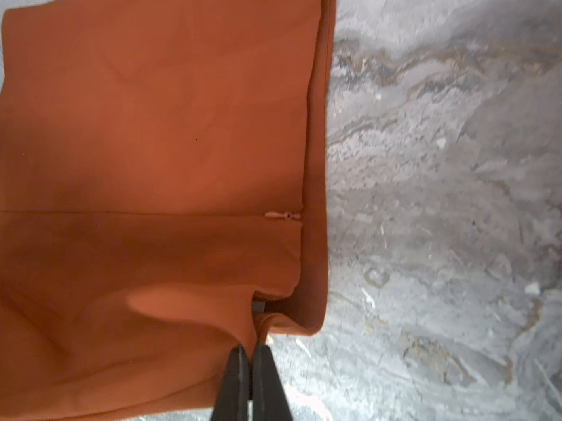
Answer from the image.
* **real distance pixel (411, 85) to pixel (314, 244):** 11.4 centimeters
* **pixel (411, 85) range from camera:** 17.8 centimeters
* **estimated depth of pixel (369, 70):** 18.6 centimeters
* **pixel (364, 120) camera depth:** 18.5 centimeters
* **3D distance between pixel (289, 240) and pixel (369, 70):** 12.0 centimeters
